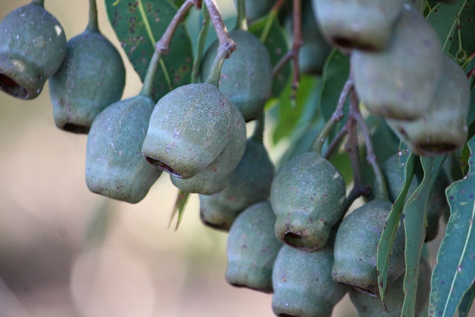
The thin twig @ (334, 117) appears at a camera distance of 38.8 cm.
The point at (419, 26) appears at a camera distance of 28.2 cm.
The green leaf @ (393, 218) appears at a camera distance of 33.4 cm.
The green gum nut @ (400, 70) appears at a camera distance of 27.3 cm.
The point at (359, 250) appears at a camera distance of 34.2 cm.
The point at (394, 74) appears at a camera distance of 27.3 cm.
In camera coordinates, the stem @ (370, 152) has a depth of 38.1 cm.
